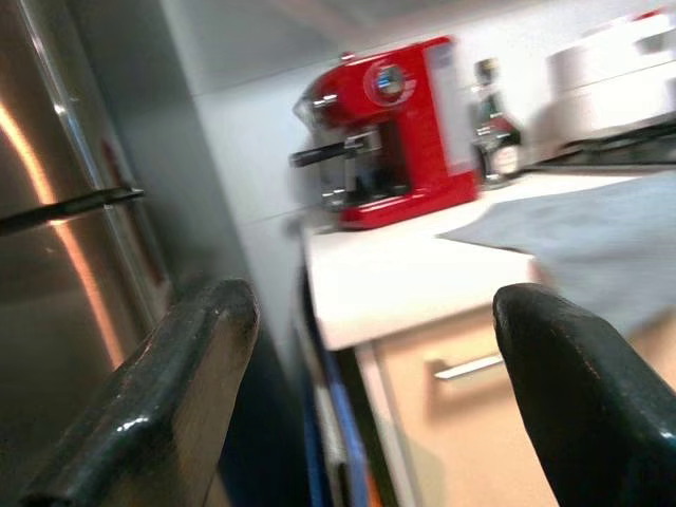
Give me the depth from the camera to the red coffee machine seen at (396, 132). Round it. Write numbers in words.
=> sixty-eight centimetres
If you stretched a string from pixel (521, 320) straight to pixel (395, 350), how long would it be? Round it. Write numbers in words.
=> twenty-eight centimetres
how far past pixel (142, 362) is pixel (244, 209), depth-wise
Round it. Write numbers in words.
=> eighty-three centimetres
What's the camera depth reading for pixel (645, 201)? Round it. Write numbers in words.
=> forty-two centimetres
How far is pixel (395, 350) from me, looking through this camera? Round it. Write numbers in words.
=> thirty-six centimetres
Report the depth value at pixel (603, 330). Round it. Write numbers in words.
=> seven centimetres
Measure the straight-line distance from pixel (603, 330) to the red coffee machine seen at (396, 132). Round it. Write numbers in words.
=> sixty-five centimetres
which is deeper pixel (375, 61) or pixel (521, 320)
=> pixel (375, 61)
